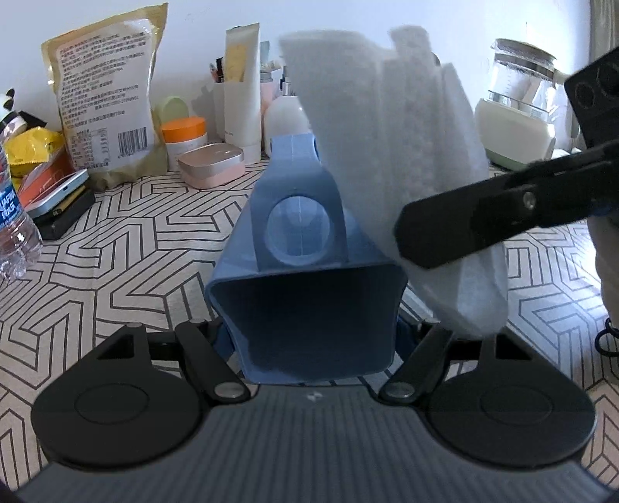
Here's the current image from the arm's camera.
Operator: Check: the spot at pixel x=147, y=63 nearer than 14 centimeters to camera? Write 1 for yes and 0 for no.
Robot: 0
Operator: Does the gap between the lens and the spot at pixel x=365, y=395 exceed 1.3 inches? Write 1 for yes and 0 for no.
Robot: 1
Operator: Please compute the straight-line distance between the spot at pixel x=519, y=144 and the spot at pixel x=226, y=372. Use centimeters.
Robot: 50.0 centimeters
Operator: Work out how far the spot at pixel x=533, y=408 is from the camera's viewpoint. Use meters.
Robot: 0.043 meters
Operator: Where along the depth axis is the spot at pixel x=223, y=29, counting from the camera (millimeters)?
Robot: 360 millimeters
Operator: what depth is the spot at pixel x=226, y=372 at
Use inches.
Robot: 2.7 inches
